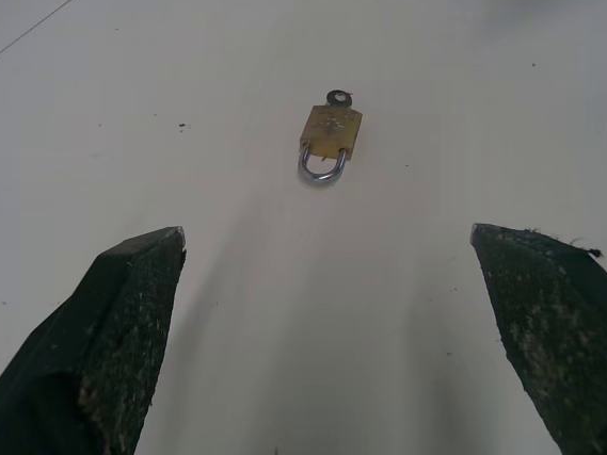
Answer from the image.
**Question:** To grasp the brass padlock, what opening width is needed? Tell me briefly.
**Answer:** 23 millimeters or so.

